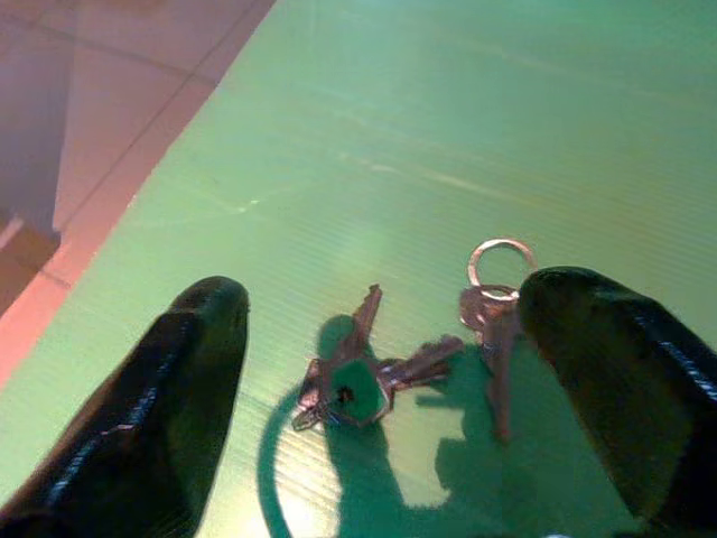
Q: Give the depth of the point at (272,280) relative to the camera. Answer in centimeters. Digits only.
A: 16.3
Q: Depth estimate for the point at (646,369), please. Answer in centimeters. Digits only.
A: 6.8
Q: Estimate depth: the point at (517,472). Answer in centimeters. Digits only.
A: 13.3
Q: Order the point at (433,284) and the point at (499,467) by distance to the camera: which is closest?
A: point at (499,467)
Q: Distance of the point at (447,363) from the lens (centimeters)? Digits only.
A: 14.7
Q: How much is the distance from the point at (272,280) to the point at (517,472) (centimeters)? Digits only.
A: 9.9
